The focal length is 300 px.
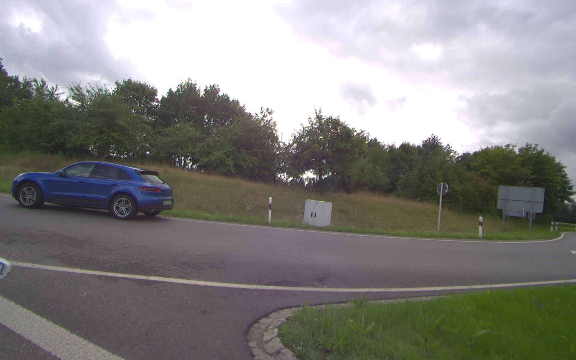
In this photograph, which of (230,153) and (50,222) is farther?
(230,153)

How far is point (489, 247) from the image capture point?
40.1 ft

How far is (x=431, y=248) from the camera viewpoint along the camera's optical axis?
1009 cm

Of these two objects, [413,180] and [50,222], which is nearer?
[50,222]

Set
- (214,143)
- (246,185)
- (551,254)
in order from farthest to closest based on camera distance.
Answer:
(214,143)
(246,185)
(551,254)

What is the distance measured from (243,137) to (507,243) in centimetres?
1977

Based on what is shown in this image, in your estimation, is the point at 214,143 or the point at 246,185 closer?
the point at 246,185

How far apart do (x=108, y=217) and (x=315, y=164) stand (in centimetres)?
1517

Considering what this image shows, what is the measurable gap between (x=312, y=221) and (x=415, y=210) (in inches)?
510

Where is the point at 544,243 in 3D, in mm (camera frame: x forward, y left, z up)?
(16311, -14073, -2931)

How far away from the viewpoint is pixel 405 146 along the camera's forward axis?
47.0m

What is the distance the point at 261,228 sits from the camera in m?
10.3

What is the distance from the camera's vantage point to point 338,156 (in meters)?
21.7

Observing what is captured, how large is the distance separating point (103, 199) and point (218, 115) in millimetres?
30164

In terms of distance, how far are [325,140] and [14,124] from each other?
28160 millimetres

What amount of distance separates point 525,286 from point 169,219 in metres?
9.82

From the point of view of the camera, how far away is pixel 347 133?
21.0 metres

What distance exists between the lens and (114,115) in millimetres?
24456

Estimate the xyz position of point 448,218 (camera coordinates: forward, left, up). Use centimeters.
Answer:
(2371, -1280, -233)

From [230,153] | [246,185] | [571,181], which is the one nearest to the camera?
[246,185]

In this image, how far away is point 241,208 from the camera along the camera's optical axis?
1639 centimetres

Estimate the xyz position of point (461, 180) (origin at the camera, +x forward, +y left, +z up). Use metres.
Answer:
(31.59, -18.38, 0.81)

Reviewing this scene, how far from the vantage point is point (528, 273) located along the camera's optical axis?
782 cm
